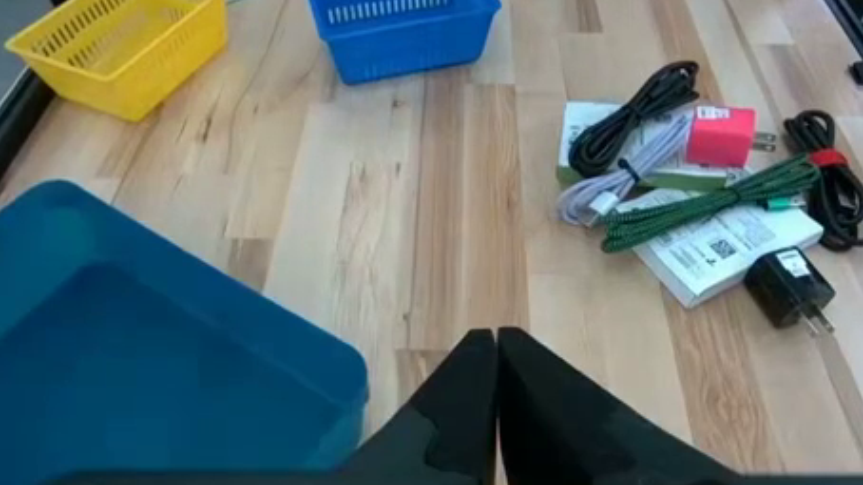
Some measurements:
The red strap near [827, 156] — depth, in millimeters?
approximately 440 millimeters
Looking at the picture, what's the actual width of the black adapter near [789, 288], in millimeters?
approximately 37 millimeters
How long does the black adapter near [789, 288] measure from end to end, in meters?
approximately 0.061 meters
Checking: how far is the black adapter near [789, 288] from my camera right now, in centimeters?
approximately 36.8 centimeters
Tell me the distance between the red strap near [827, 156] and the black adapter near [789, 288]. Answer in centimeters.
approximately 13.4 centimeters
